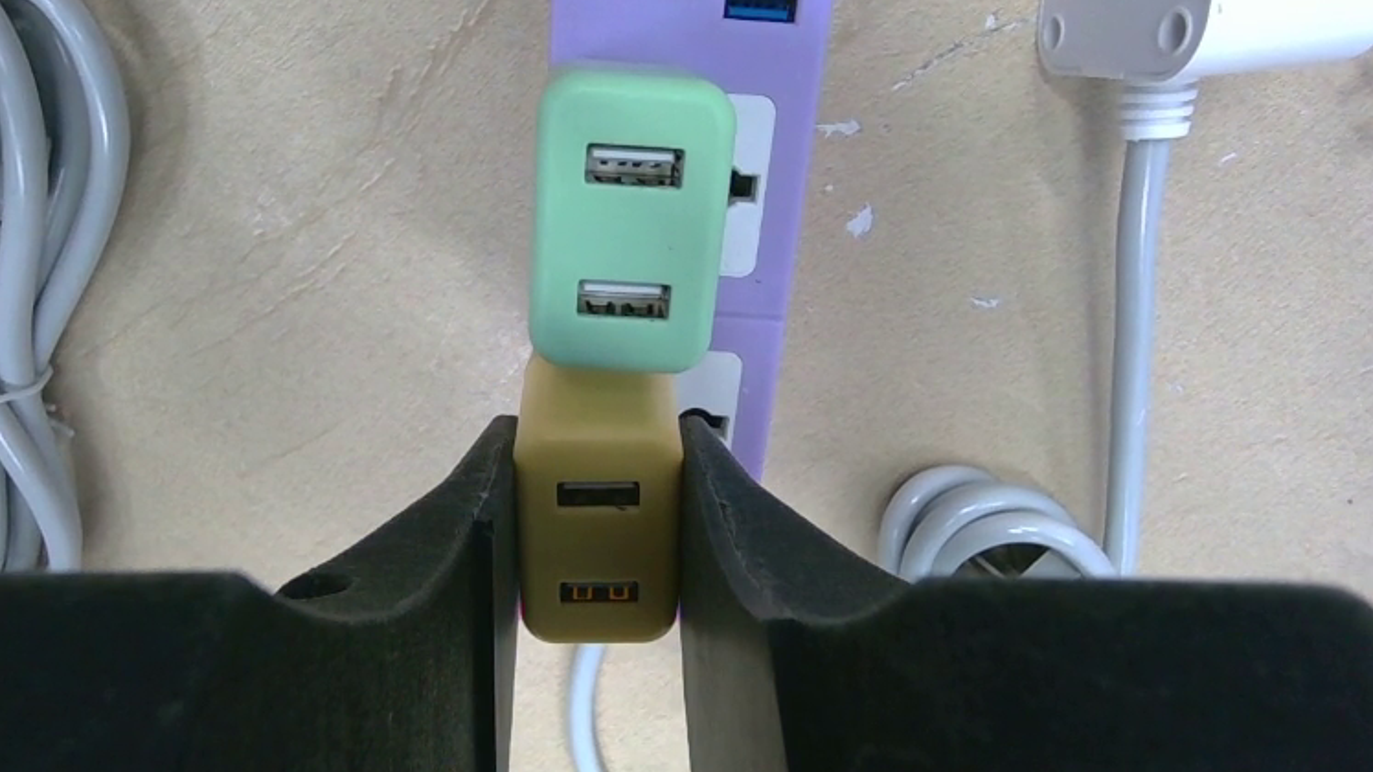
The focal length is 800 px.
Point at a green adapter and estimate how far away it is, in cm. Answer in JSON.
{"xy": [636, 135], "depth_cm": 9.9}
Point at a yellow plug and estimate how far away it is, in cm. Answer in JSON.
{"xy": [598, 438], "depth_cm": 11.2}
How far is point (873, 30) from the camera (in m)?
0.165
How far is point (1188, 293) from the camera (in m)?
0.186
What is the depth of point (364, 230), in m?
0.182
